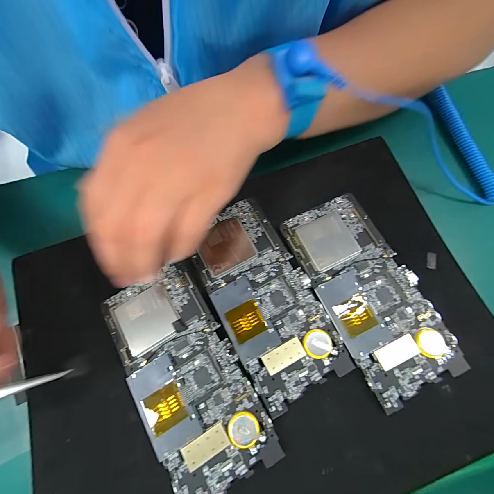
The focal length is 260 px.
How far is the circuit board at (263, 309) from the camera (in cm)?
20.1
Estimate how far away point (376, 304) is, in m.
0.20
